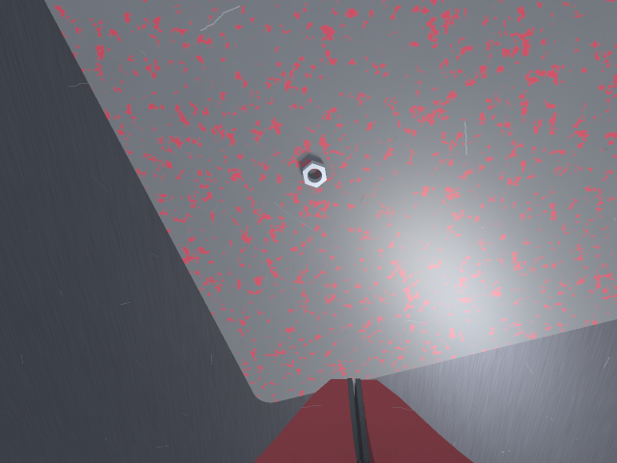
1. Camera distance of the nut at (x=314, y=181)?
Approximately 305 mm.
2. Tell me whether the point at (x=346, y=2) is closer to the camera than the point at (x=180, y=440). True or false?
True.
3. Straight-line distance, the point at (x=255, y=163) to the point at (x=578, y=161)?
Just about 233 mm.
